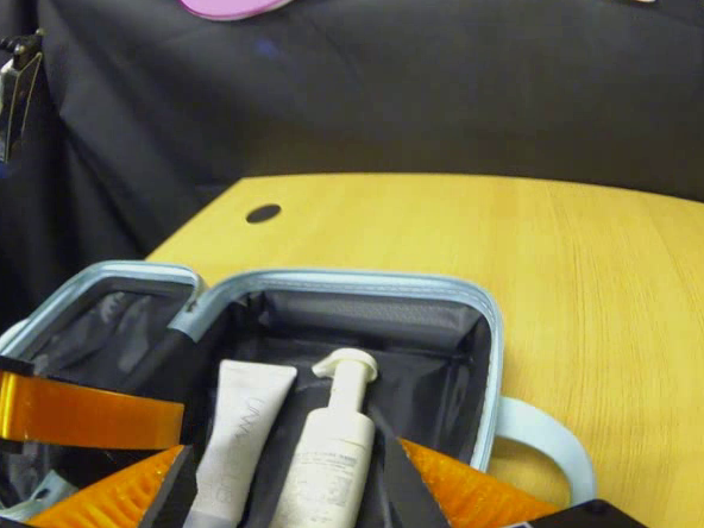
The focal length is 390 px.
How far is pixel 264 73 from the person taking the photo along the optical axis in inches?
21.26

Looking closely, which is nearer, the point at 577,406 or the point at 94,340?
the point at 577,406

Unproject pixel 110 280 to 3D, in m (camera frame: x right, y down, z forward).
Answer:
(-0.258, 0.016, 0.350)

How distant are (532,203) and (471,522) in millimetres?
479

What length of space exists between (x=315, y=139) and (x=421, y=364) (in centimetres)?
47.8

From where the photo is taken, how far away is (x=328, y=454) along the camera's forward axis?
18.1 cm

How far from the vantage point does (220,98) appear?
584 mm

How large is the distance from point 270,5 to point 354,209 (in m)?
0.400

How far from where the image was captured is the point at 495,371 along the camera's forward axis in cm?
17.6

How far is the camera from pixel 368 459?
0.189 m

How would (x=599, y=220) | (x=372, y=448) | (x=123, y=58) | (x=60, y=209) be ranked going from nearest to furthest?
(x=372, y=448), (x=599, y=220), (x=123, y=58), (x=60, y=209)

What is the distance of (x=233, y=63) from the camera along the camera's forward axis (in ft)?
1.770

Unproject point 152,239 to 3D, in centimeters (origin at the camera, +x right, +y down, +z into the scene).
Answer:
(-47.5, -7.5, 83.0)

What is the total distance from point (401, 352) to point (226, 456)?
140mm

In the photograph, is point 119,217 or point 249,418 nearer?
point 249,418

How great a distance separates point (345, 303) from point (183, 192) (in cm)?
62.7

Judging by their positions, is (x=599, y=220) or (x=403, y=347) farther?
(x=599, y=220)

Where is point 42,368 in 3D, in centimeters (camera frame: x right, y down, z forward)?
(-28.8, 10.8, 25.9)

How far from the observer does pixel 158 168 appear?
2.371ft

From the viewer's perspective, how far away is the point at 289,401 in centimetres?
24.3

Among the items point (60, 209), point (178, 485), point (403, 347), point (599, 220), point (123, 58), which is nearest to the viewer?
point (178, 485)

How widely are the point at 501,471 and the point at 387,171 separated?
509mm

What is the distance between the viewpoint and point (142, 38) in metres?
0.515
